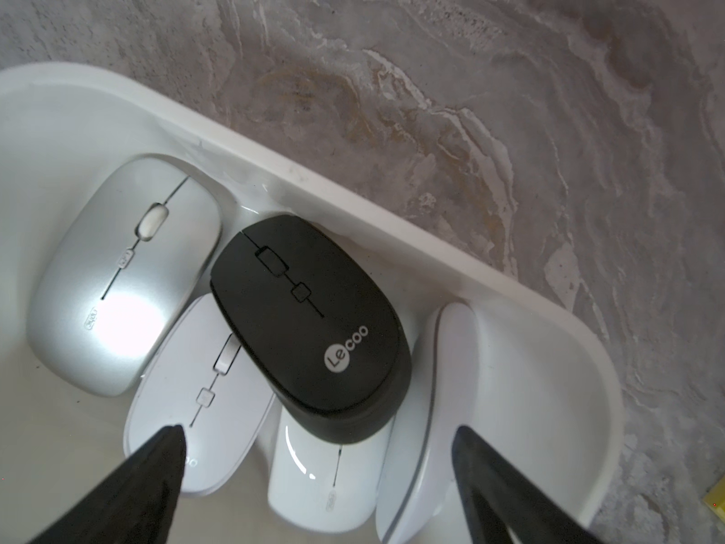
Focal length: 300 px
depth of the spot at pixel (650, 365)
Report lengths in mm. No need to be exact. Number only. 210
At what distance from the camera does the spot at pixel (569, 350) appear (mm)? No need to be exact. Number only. 121
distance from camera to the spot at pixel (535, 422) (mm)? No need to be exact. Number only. 136
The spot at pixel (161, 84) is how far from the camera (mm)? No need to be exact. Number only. 136
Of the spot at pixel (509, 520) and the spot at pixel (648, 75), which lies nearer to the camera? spot at pixel (509, 520)
